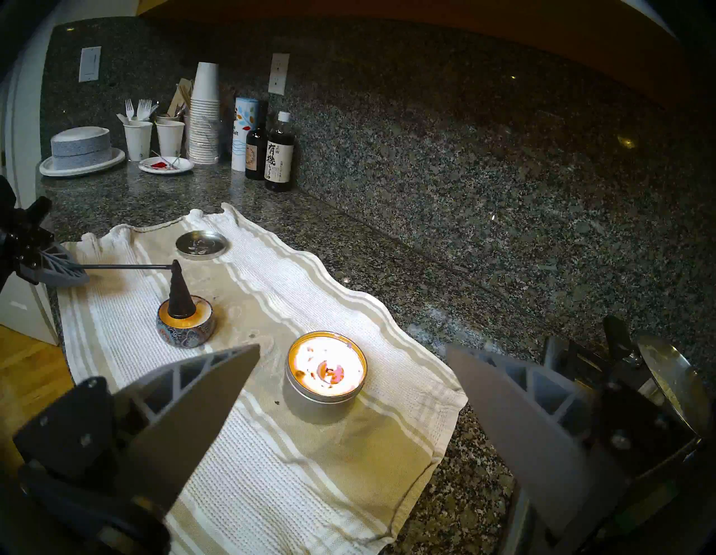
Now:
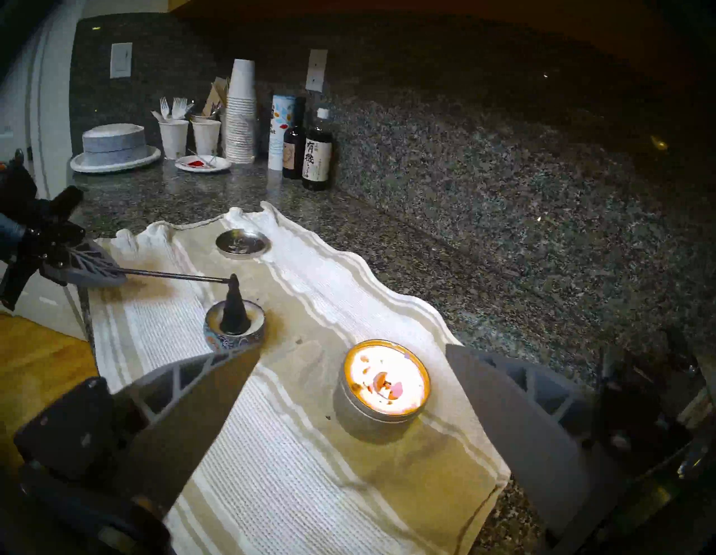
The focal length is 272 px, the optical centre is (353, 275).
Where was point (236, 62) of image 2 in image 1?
[200, 65]
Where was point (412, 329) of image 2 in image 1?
[361, 323]
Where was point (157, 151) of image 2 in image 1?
[121, 153]
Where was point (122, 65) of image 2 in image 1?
[90, 69]
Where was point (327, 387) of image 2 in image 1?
[277, 376]
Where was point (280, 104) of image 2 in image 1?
[242, 106]
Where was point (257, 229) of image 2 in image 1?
[216, 230]
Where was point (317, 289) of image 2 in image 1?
[273, 287]
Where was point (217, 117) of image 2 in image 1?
[181, 118]
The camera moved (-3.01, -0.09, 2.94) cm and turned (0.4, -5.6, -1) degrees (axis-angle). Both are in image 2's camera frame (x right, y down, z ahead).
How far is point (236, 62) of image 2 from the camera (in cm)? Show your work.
In image 1: (200, 65)
Lens distortion: too large to triangulate
Estimated depth ≈ 66.8 cm
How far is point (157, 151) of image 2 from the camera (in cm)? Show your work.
In image 1: (121, 153)
Lens distortion: too large to triangulate
Estimated depth ≈ 71.0 cm
